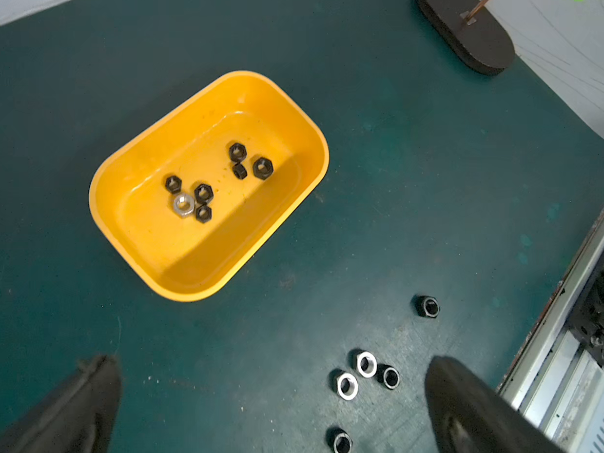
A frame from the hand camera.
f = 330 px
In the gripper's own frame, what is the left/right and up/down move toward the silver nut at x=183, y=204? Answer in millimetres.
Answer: Left: 104 millimetres, then down: 100 millimetres.
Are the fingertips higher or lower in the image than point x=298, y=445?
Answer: Higher.
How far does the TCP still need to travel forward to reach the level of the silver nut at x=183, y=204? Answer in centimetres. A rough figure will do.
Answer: 27 centimetres.
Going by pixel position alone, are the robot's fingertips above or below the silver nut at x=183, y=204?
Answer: Below.
